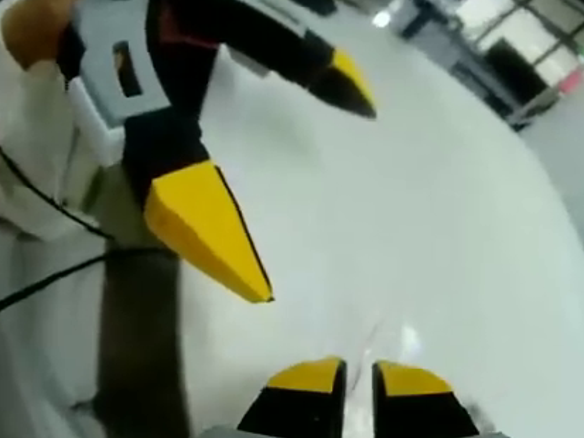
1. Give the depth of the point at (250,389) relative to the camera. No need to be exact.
11 centimetres
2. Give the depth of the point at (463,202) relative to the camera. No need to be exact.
29 centimetres
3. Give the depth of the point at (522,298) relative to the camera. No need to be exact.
26 centimetres
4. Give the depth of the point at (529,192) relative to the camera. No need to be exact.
49 centimetres
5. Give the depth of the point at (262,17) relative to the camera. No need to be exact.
13 centimetres
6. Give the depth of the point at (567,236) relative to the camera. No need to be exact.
59 centimetres
